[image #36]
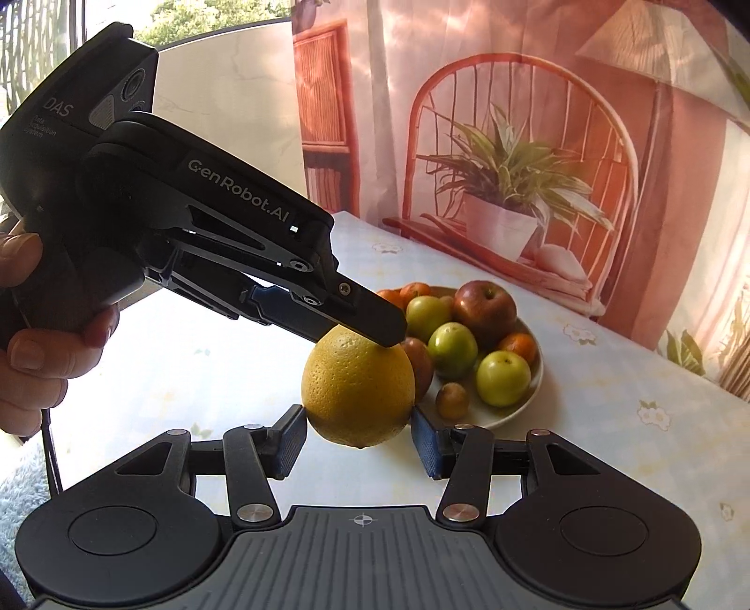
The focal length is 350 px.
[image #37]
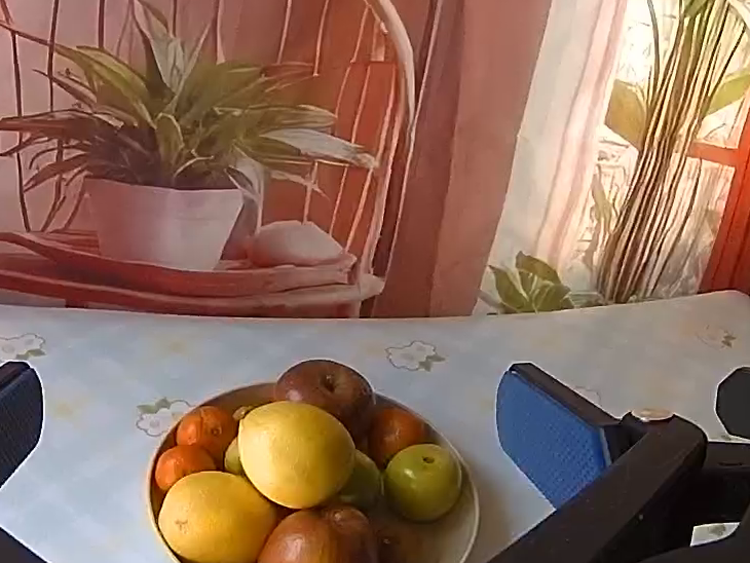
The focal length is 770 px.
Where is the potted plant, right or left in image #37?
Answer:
left
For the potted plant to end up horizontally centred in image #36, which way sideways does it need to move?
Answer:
left
